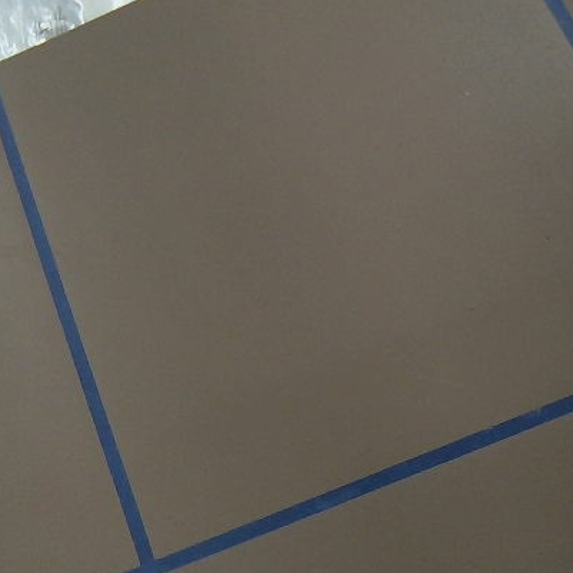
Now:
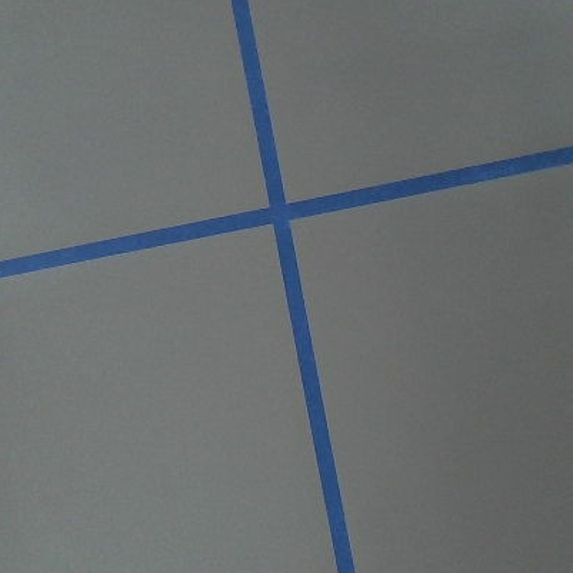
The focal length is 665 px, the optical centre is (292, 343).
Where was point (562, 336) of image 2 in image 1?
out of view
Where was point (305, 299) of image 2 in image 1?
out of view
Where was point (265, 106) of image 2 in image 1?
[123, 474]
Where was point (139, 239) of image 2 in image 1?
out of view
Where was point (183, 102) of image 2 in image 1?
[53, 482]
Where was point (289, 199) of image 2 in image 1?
[156, 555]
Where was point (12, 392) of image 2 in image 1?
out of view
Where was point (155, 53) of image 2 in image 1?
[24, 443]
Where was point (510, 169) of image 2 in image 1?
[346, 494]
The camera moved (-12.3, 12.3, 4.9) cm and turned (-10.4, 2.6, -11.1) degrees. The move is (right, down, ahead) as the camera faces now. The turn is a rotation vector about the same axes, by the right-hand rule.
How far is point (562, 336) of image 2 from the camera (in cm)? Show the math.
In image 1: out of view, so can't triangulate
Estimated depth ≈ 38.3 cm
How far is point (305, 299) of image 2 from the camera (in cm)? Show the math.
In image 1: out of view, so can't triangulate
Estimated depth ≈ 39.3 cm
